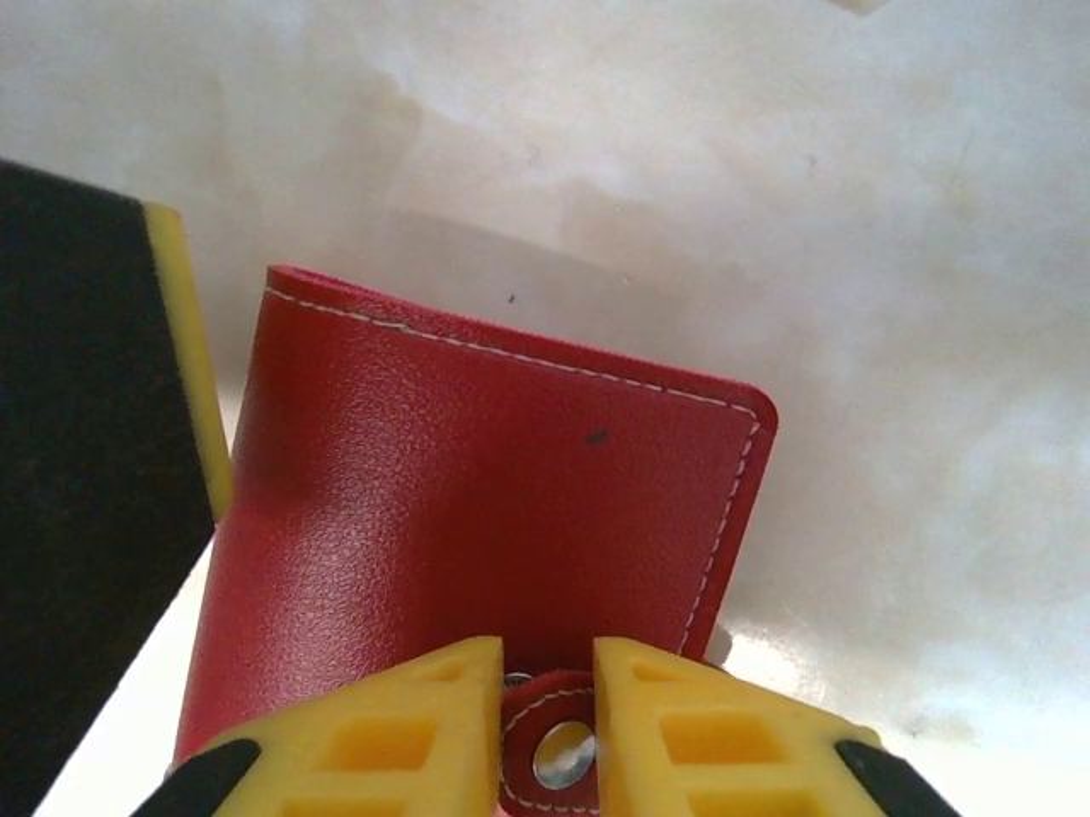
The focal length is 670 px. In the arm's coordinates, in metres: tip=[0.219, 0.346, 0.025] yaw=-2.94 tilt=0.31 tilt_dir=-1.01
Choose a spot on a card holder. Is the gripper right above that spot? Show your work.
Card holder: pixel (476, 496)
Spot straight below the gripper: (549, 668)
Offset right in the picture: about -0.010 m
Offset up in the picture: about 0.025 m
Picture right, in the arm's axes = (cos(yaw), sin(yaw)) = (cos(-2.94), sin(-2.94)) = (-0.980, -0.200)
Picture up, in the arm's axes = (-sin(yaw), cos(yaw)) = (0.200, -0.980)
Move = offset right * picture right + offset up * picture up = -0.010 * (-0.980, -0.200) + 0.025 * (0.200, -0.980) = (0.015, -0.022) m
Goal = tip + move = (0.219, 0.346) + (0.015, -0.022) = (0.234, 0.324) m
Length of the move = sqrt(0.015^2 + (-0.022)^2) = 0.027 m
Lined up (within 0.02 m)? 0.027 >= 0.02, so no
